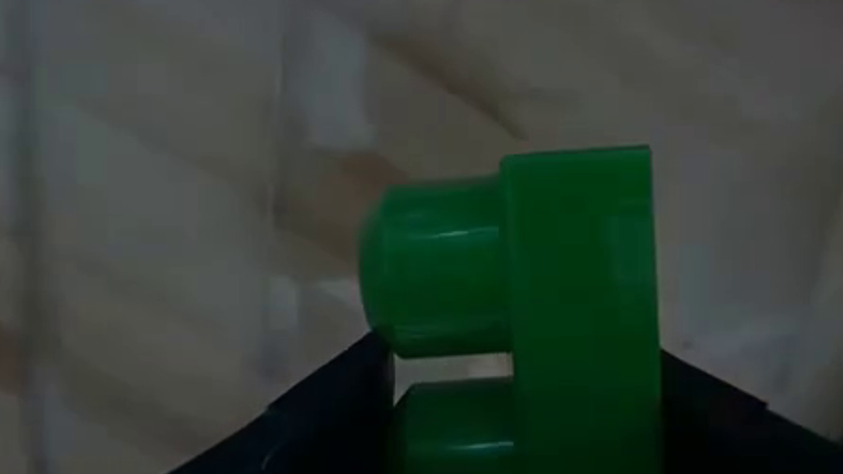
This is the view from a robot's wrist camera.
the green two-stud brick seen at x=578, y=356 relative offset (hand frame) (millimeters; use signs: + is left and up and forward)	-7, 16, -26
